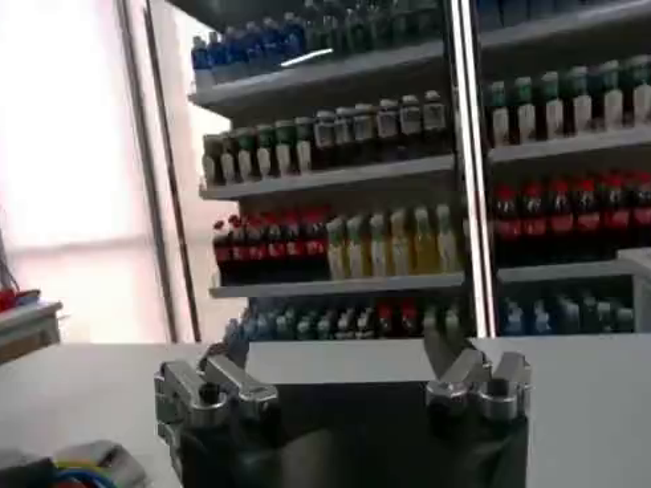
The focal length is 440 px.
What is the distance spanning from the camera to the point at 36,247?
266.0 cm

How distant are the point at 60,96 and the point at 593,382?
9.295 ft

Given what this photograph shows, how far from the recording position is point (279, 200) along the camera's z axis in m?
1.81

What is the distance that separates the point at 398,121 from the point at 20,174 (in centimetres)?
238.9

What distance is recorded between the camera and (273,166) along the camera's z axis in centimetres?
154.0

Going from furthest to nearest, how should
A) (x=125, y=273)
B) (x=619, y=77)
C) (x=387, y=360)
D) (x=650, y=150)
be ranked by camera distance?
(x=125, y=273) > (x=650, y=150) > (x=619, y=77) > (x=387, y=360)

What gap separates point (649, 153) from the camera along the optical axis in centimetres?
141.6

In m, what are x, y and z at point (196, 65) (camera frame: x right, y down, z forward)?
(-0.468, -0.648, 1.607)

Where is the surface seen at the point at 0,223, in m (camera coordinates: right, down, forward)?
(-2.022, -0.128, 2.723)

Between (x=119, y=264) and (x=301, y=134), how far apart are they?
1540 mm

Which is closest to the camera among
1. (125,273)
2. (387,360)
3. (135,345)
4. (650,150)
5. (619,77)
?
(387,360)

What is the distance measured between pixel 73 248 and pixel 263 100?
5.461ft

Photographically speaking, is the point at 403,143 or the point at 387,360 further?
the point at 403,143

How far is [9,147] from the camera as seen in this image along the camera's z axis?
2.62m

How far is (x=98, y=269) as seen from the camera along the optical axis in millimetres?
2534

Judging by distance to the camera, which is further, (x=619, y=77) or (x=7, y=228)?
(x=7, y=228)

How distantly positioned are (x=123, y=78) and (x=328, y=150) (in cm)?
146.5

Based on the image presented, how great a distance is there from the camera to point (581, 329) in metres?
1.25

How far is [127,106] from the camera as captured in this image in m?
2.33

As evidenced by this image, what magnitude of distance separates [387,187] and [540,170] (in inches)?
21.15

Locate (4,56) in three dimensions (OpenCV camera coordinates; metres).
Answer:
(-1.835, -1.071, 2.519)

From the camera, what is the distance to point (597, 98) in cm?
123.4
